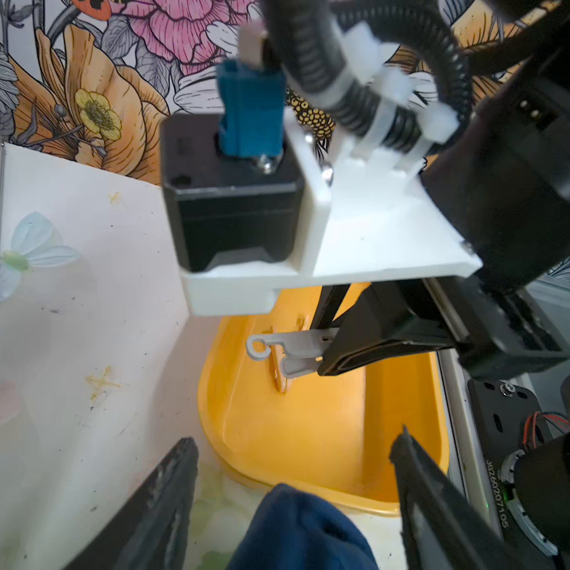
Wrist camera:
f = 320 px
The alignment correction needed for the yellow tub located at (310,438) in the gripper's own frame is 0.3 inches to the right and 5.3 inches down.
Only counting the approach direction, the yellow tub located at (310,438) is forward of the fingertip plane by 4.3 inches.
